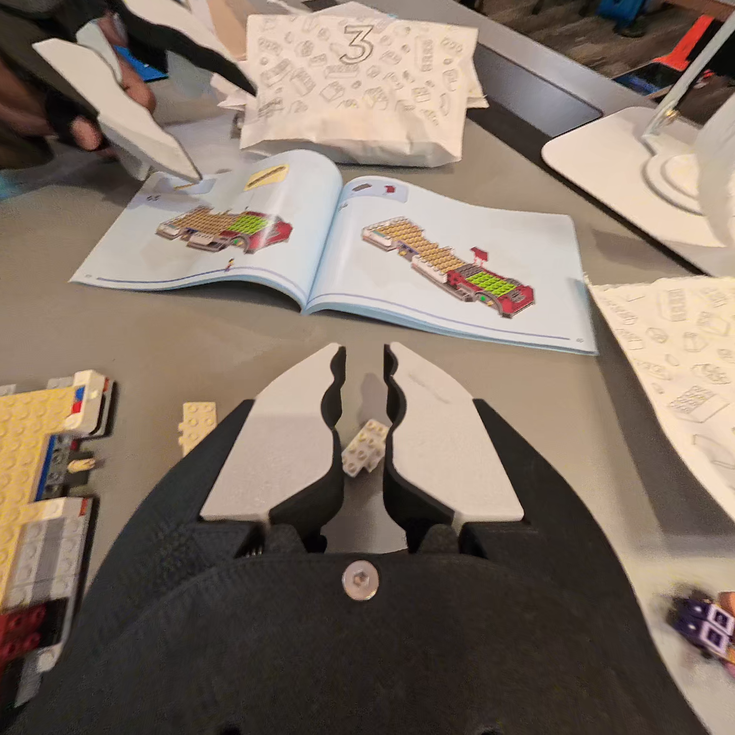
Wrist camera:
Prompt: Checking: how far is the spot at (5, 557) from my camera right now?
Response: 12.7 cm.

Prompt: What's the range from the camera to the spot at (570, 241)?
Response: 23.8 cm.

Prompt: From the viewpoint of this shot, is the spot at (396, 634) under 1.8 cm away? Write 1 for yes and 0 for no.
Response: 0

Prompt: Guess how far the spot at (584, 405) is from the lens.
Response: 18.2 cm.

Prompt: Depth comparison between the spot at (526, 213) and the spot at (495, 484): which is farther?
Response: The spot at (526, 213).

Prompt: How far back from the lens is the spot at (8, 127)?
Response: 22.6 cm.

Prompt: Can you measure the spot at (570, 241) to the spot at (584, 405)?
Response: 13.5 cm.

